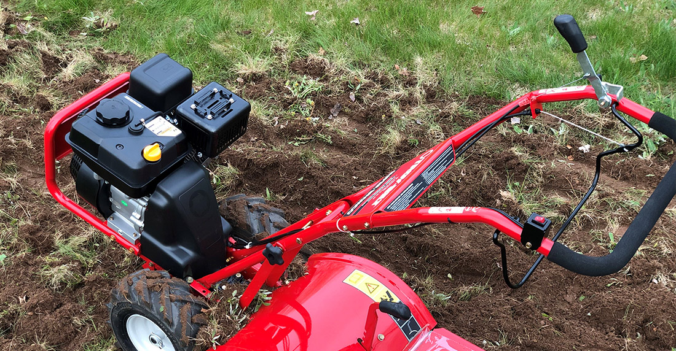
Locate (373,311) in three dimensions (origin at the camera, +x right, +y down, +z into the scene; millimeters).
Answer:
(140, 529, 2416)

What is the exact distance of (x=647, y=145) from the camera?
159 inches

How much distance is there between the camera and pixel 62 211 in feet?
11.6

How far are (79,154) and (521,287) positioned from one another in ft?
7.39

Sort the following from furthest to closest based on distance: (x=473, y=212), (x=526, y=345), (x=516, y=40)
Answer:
(x=516, y=40) → (x=526, y=345) → (x=473, y=212)

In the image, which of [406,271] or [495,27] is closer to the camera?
[406,271]

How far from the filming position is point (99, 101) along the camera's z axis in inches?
105

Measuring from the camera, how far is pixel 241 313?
2682 mm

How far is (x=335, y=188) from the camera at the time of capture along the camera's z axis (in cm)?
371

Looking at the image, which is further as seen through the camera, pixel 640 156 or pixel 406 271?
pixel 640 156

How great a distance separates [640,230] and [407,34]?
3303 millimetres

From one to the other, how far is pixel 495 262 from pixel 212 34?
9.19 feet

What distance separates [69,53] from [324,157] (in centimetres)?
219

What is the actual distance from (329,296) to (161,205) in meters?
0.79

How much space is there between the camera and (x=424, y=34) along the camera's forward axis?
480 cm

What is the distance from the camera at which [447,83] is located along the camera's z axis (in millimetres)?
4496

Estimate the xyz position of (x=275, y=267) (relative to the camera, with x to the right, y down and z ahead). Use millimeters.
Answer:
(-262, 388, 2607)

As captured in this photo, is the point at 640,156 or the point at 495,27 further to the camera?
the point at 495,27

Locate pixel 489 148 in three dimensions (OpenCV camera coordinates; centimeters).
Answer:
(99, -18, 405)

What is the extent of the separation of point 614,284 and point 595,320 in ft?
0.90

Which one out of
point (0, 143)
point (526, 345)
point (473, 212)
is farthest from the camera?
point (0, 143)

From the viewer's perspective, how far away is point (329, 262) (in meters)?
2.82

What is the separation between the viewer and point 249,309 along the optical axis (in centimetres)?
272
